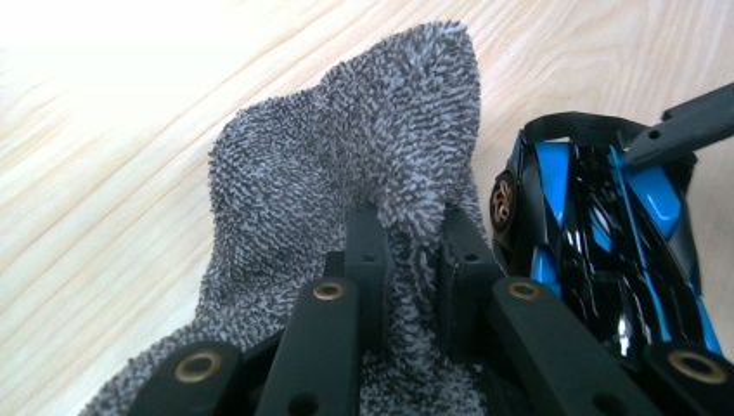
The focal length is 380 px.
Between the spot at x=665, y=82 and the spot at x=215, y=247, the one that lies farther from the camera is the spot at x=665, y=82.
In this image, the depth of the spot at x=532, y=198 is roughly 5.1 inches.
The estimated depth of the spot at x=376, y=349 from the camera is 3.0 inches.
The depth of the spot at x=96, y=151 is 5.9 inches.
